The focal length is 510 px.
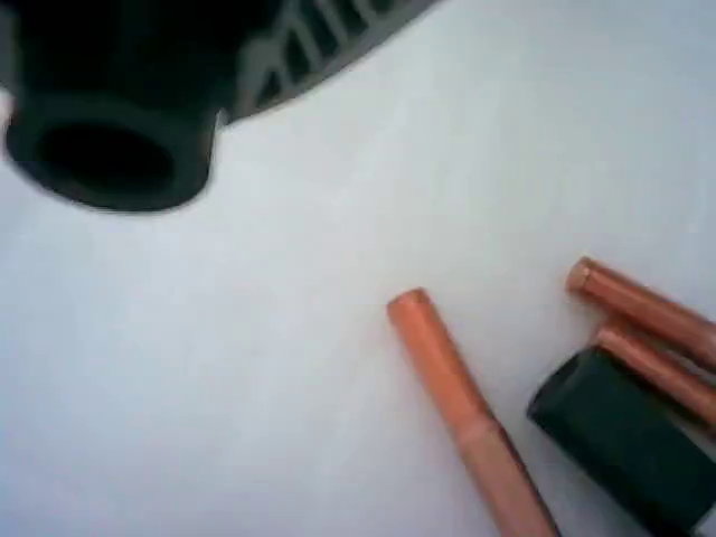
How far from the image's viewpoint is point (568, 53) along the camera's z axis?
21.5 centimetres

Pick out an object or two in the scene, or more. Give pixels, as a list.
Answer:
- black sleeve (112, 123)

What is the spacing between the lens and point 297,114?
219mm

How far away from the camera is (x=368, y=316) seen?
236mm

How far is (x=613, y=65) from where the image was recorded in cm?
21.6

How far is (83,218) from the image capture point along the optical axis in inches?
9.08

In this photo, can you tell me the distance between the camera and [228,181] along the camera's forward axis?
225 millimetres

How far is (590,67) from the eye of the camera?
0.710 ft
